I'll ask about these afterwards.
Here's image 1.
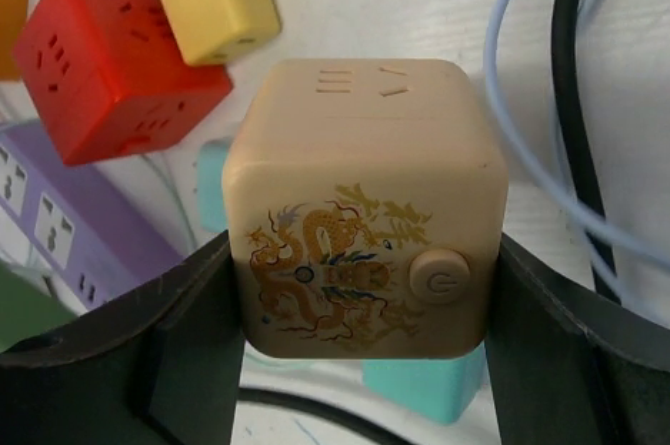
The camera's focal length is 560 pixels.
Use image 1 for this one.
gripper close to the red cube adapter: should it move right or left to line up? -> left
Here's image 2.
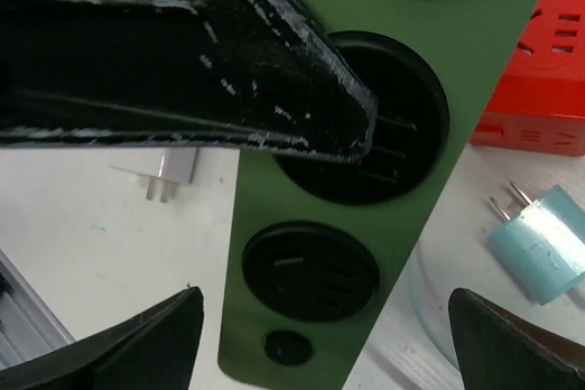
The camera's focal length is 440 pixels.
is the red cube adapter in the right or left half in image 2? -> right
